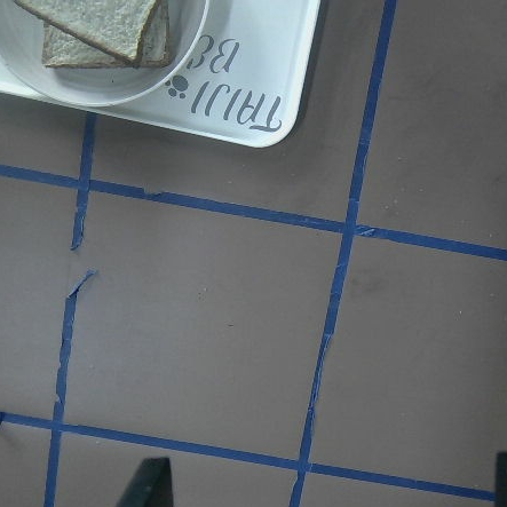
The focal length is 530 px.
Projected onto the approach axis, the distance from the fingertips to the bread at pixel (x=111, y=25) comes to 11.2 inches.
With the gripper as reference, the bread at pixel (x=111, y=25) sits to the left.
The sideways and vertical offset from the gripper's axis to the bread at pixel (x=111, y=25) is 6.2 inches left and 9.1 inches up.
